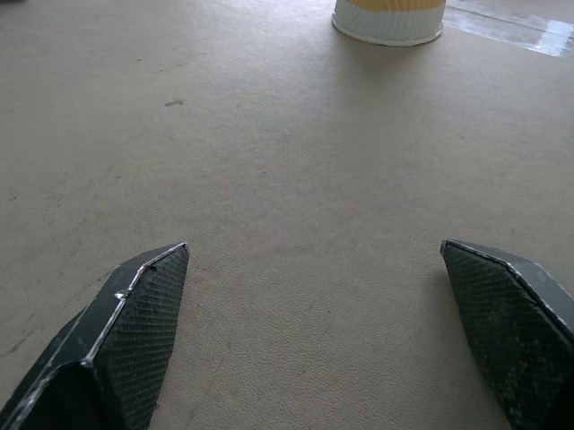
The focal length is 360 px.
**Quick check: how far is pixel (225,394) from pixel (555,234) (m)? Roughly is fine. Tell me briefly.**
The straight-line distance between pixel (225,394) and pixel (555,234) is 0.11 meters.

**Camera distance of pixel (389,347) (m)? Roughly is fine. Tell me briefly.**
In camera coordinates, pixel (389,347) has a depth of 0.09 meters.

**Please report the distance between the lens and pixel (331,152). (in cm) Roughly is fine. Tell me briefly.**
In this image, the depth of pixel (331,152) is roughly 14 centimeters.

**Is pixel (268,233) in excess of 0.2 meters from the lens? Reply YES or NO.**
NO.

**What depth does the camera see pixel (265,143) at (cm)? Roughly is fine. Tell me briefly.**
Along the camera's viewing axis, pixel (265,143) is 14 centimeters out.

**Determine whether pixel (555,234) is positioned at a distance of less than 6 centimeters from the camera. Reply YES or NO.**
NO.

